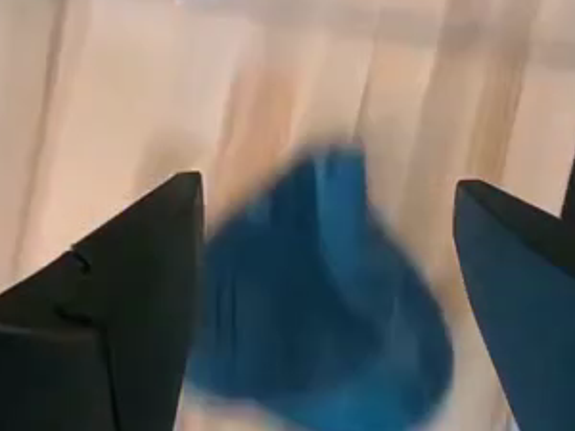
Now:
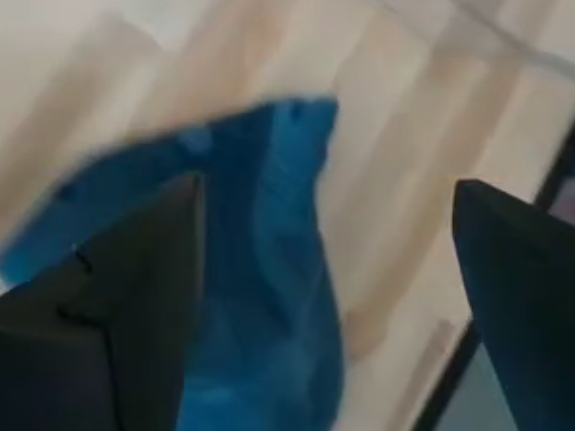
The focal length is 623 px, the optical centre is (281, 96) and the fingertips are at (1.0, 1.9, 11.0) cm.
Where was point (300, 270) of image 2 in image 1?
[380, 284]
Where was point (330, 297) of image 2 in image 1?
[417, 284]
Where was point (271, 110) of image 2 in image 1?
[311, 164]
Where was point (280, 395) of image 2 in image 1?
[396, 385]
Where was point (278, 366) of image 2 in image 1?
[386, 366]
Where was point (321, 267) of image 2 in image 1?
[399, 267]
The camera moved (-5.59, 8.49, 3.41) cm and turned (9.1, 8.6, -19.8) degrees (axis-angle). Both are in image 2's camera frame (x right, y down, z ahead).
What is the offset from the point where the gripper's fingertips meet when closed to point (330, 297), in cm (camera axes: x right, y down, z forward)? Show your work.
In image 1: (417, 284)
Lens distortion: small
Without the rotation = (417, 284) rotated by (-9.1, -8.6, 19.8) degrees = (236, 415)
Parallax in y = 415 - 297 = 118 px
Pixels from centre = 415 - 96 = 319 px
Depth = (focal length * move down - pixels from centre * move ahead) / parallax = (623 * 8.49 - 319 * 3.41) / 118 = (5289.27 - 1087.79) / 118 = 4201.48 / 118 = 35.6 cm
Right of the camera = (x - centre x) * depth / focal length = (330 - 281) * 35.6 / 623 = 2.8 cm
Down from the camera = (y - centre y) * depth / focal length = (297 - 96) * 35.6 / 623 = 11.5 cm
From the fingertips = (right, down, depth) - fingertips = (2.8, 11.5, 35.6) - (1.0, 1.9, 11.0) = (1.8, 9.6, 24.6) cm
Is that point where the fingertips would close? no
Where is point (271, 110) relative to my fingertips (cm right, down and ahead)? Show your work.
In image 1: (311, 164)
Lens distortion: small
Without the rotation = (311, 164) rotated by (-9.1, -8.6, 19.8) degrees = (175, 256)
Parallax in y = 256 - 110 = 146 px
Pixels from centre = 256 - 96 = 160 px
Depth = (focal length * move down - pixels from centre * move ahead) / parallax = (623 * 8.49 - 160 * 3.41) / 146 = (5289.27 - 545.6) / 146 = 4743.67 / 146 = 32.5 cm
Right of the camera = (x - centre x) * depth / focal length = (271 - 281) * 32.5 / 623 = -0.5 cm
Down from the camera = (y - centre y) * depth / focal length = (110 - 96) * 32.5 / 623 = 0.7 cm
From the fingertips = (right, down, depth) - fingertips = (-0.5, 0.7, 32.5) - (1.0, 1.9, 11.0) = (-1.5, -1.2, 21.5) cm
Is that point where the fingertips would close? no
